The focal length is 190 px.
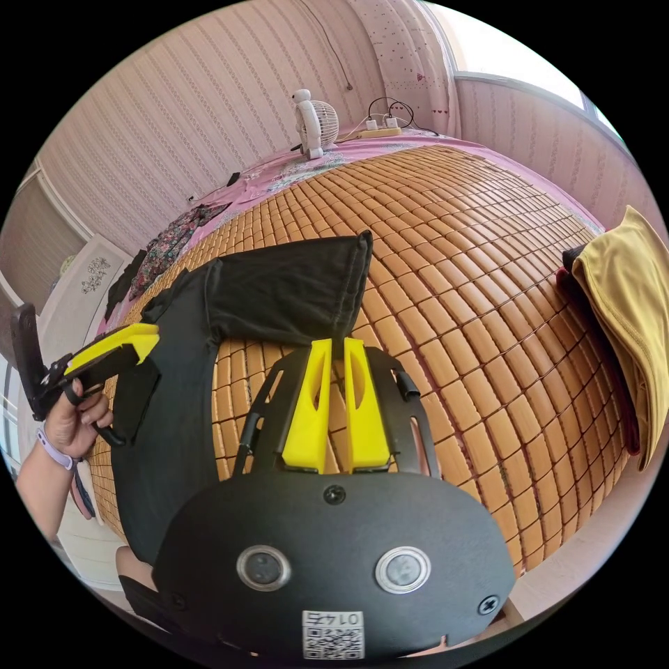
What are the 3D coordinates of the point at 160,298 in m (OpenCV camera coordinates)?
(-0.499, -0.124, 0.423)

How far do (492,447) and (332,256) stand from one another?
0.302 metres

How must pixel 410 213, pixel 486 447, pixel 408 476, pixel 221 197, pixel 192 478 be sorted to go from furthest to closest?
pixel 221 197, pixel 410 213, pixel 192 478, pixel 486 447, pixel 408 476

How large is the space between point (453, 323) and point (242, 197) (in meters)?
0.898

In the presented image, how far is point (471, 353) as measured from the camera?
163 millimetres

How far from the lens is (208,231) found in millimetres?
575

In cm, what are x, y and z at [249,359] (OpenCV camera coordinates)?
(-11.1, 2.4, 24.1)

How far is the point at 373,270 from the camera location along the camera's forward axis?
0.796 feet

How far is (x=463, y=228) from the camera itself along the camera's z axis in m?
0.229

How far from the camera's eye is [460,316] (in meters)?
0.181

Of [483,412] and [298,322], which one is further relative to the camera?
[298,322]

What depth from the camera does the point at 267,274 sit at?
0.989ft

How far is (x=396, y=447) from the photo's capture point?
0.197 ft

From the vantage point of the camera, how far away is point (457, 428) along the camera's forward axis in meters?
0.141

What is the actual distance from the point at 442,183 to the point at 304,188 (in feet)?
1.227

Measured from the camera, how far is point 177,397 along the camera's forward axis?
0.254 m

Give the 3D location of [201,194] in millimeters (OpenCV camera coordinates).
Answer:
(-1151, -1287, 1174)

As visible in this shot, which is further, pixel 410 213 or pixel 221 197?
pixel 221 197

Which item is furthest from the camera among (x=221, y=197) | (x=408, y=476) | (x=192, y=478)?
(x=221, y=197)

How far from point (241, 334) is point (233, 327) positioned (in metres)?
0.022

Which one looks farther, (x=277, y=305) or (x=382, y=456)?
(x=277, y=305)

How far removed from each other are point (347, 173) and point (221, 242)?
0.407m

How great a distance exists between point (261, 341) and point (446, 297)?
0.233 m
